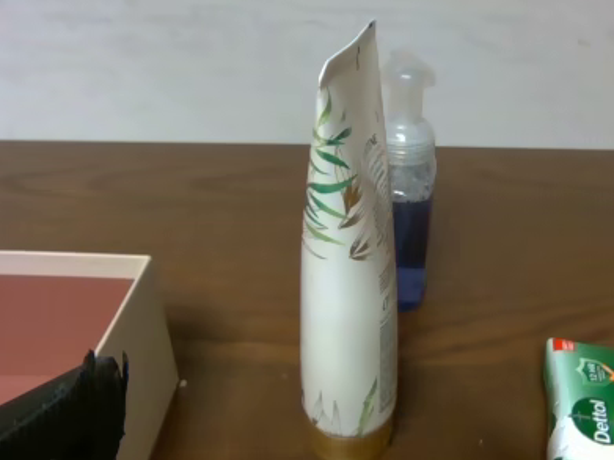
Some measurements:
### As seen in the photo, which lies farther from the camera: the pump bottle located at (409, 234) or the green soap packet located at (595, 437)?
pump bottle

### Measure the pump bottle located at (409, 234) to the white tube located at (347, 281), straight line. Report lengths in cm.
13.4

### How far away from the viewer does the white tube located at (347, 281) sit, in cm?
20.7

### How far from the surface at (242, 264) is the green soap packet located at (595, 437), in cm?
27.4

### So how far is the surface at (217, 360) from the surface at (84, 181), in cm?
30.0

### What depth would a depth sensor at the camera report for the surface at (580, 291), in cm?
37.1

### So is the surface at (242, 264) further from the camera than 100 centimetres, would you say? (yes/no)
No

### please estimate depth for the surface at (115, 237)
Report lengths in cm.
45.3

